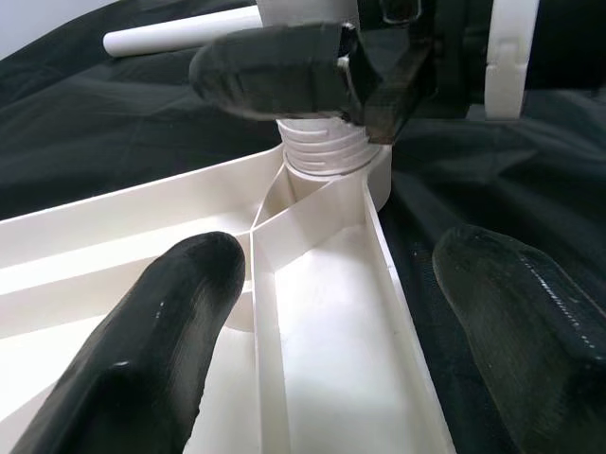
The camera sees the surface at <548, 399> at a depth of 60 mm.
The distance between the lens and the surface at <298, 379> is 137 mm.
Between the surface at <548, 399> and the surface at <455, 290>, the distance is 32 mm.
The camera's distance to the surface at <455, 290> comes out to 89 mm.
In the comparison between the surface at <92, 19> and the surface at <464, 96>, the closer to the camera is the surface at <464, 96>.
In this image, the depth of the surface at <242, 184> is roughly 193 mm.
